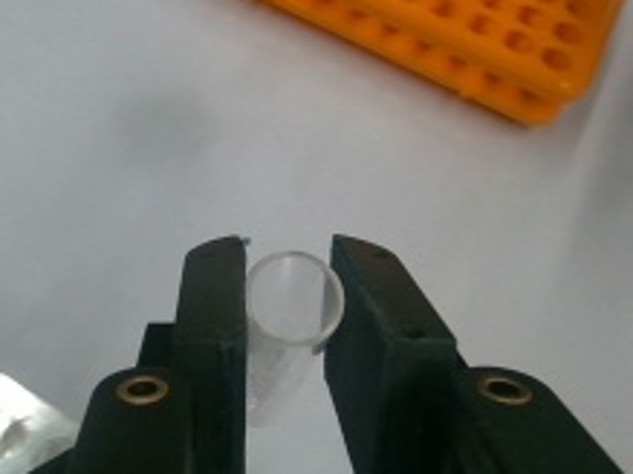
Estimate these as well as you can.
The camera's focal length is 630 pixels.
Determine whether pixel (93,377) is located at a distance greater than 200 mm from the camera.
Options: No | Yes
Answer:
Yes
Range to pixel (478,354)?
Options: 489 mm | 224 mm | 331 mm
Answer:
331 mm
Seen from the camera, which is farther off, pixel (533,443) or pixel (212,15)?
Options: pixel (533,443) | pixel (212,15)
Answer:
pixel (212,15)
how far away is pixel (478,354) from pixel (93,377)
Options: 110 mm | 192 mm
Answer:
192 mm
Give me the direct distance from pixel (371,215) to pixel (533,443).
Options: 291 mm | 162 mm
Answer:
291 mm
